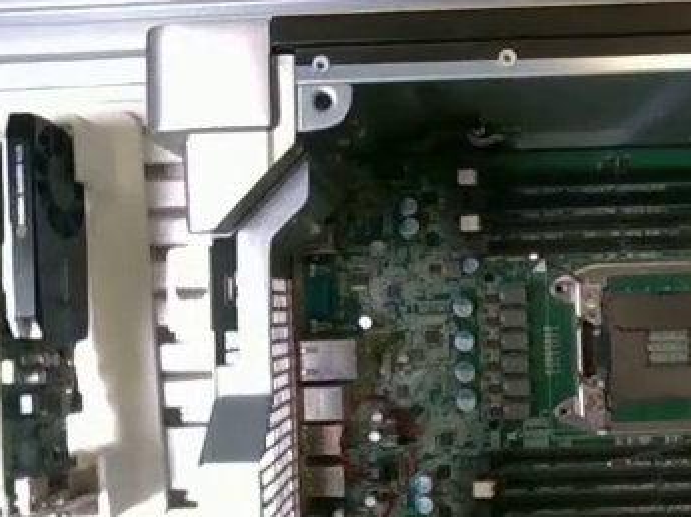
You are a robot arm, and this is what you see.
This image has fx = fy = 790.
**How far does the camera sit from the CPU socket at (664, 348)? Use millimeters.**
340 mm.

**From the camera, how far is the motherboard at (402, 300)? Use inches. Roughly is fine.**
14 in.

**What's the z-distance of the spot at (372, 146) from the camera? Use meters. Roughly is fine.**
0.34 m.

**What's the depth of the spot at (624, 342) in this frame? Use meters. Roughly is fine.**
0.34 m.

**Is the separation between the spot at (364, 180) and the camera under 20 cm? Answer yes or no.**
No.

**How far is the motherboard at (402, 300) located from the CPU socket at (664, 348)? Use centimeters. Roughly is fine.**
12 cm.

